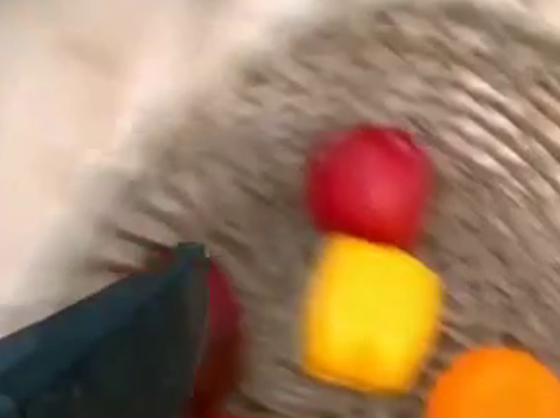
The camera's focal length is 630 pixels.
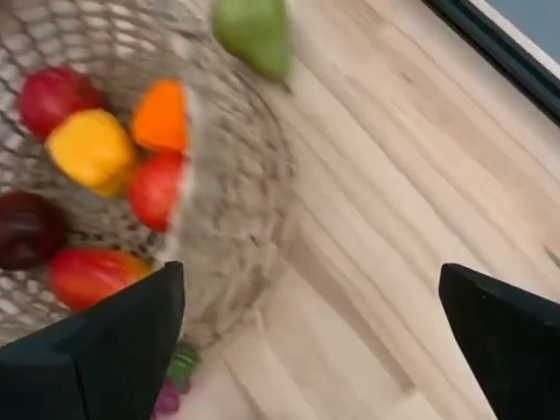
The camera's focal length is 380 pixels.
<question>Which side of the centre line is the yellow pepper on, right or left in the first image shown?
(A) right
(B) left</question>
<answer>A</answer>
